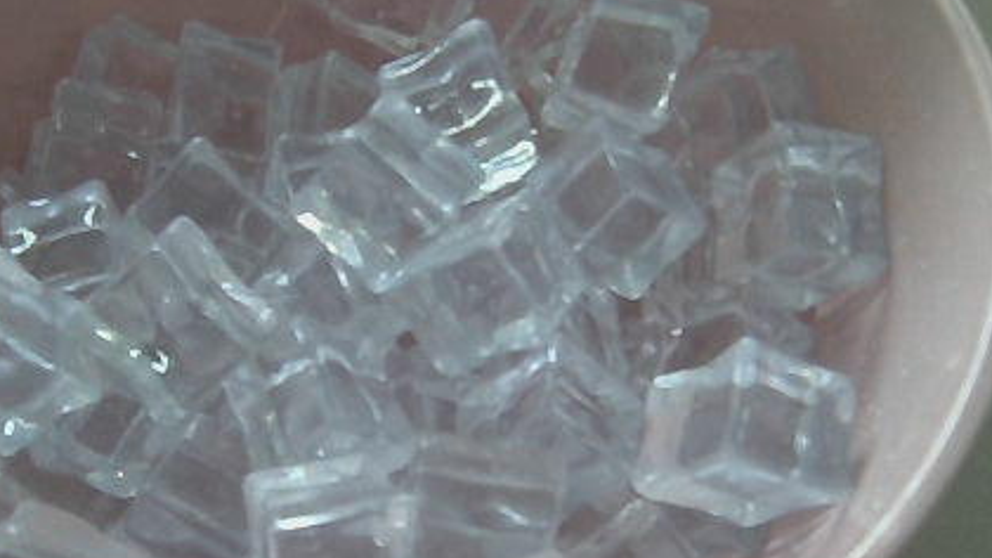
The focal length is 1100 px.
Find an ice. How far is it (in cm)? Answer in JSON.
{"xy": [731, 431], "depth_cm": 15.8}
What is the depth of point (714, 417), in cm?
16.1
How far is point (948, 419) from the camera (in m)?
0.13
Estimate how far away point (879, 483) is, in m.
0.14
